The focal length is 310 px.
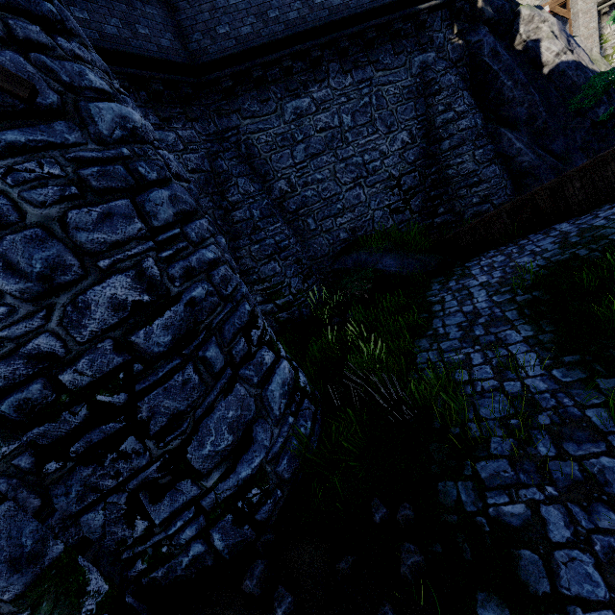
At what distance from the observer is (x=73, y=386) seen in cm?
292

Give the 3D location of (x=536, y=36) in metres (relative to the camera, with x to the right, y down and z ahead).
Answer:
(8.44, -9.96, 11.32)

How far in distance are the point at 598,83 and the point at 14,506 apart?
14688 millimetres

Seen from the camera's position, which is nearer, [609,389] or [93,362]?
[93,362]

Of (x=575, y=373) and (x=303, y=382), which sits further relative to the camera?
(x=303, y=382)

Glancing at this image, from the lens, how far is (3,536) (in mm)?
2418

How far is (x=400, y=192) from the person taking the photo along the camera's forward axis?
38.7 feet

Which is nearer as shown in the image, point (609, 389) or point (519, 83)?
point (609, 389)

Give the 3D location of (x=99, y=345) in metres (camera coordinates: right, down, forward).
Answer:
(-2.02, 0.37, 2.99)

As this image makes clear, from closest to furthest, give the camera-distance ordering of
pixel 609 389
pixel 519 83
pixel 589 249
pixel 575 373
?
pixel 609 389, pixel 575 373, pixel 589 249, pixel 519 83

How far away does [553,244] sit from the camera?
25.0ft

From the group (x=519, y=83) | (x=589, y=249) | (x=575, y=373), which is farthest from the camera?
(x=519, y=83)

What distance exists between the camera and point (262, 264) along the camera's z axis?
958 cm

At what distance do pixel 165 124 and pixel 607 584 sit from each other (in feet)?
36.3

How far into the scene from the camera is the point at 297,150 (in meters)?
10.5

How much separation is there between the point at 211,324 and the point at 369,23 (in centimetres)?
1137

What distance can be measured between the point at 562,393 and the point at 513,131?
35.1 feet

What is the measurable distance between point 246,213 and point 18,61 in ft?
21.8

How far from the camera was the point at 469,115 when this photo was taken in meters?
10.8

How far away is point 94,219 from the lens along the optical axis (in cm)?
301

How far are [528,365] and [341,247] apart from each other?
7.99 m

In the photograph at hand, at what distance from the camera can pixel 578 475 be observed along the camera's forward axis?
302cm

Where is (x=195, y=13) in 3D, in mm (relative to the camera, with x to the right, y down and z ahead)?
(-3117, -8175, 8562)
